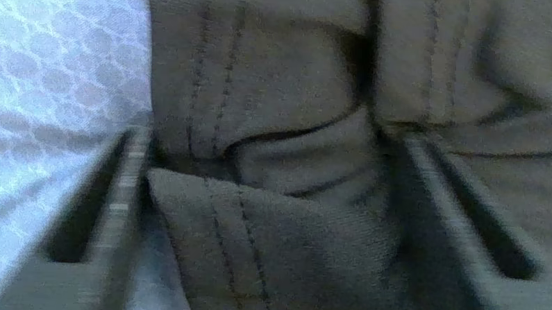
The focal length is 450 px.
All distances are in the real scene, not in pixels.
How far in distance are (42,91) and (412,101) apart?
0.307 ft

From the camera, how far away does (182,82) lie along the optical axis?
0.098 m

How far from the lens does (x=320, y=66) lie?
0.098 m

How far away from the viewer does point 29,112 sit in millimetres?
116

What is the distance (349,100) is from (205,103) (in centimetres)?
3.2

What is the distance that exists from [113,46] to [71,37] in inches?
0.45

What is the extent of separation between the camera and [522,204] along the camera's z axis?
111 mm

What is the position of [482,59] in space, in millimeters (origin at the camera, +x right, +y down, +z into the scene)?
(45, -21, 103)

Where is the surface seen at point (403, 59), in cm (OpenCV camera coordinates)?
(2.6, -2.0, 9.7)

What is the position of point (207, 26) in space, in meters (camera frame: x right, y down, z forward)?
(-0.014, -0.027, 0.092)

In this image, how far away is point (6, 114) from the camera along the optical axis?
0.375 feet

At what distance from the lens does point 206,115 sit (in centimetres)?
9.6

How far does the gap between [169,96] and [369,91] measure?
45 mm

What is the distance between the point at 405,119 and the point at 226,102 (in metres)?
0.039

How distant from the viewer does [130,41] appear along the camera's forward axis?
121 mm

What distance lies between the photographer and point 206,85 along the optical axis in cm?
9.8

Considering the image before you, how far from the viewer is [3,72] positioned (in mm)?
114

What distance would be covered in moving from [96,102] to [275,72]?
0.178 feet
